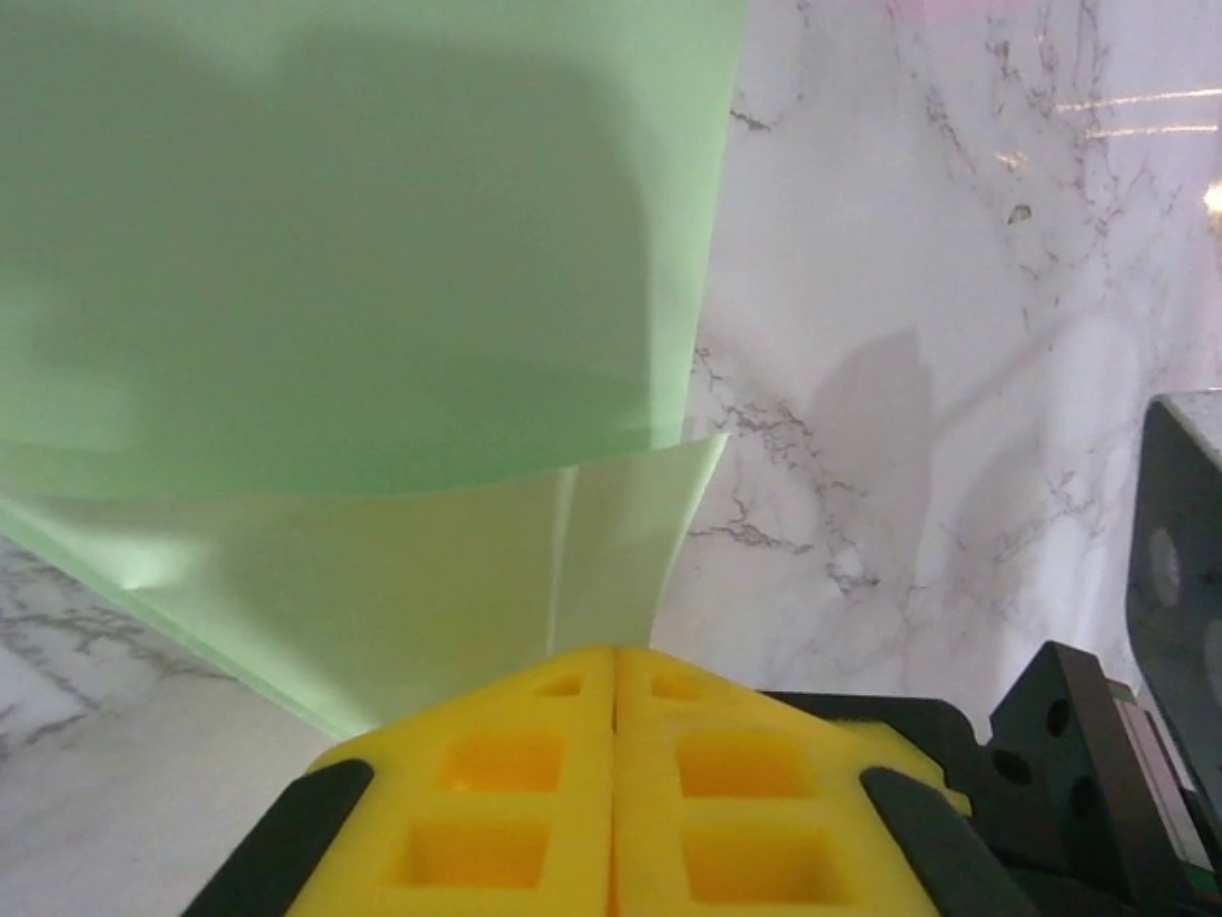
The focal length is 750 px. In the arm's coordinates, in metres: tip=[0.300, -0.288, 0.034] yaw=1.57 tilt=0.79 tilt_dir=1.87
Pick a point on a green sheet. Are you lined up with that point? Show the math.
Green sheet: pixel (354, 262)
Going straight down, the gripper lands at: (536, 638)
Gap right in the image ~ -0.019 m
Gap up in the image ~ 0.052 m
Image right, in the arm's axes = (cos(yaw), sin(yaw)) = (cos(1.57), sin(1.57)) = (0.001, 1.000)
Image up, in the arm's axes = (-sin(yaw), cos(yaw)) = (-1.000, 0.001)
Move = gap right * image right + gap up * image up = -0.019 * (0.001, 1.000) + 0.052 * (-1.000, 0.001) = (-0.052, -0.019) m
Target = tip + move = (0.300, -0.288) + (-0.052, -0.019) = (0.248, -0.307) m
Distance to move = sqrt((-0.052)**2 + (-0.019)**2) = 0.055 m
Lined up (within 0.02 m)? 0.055 >= 0.02, so no
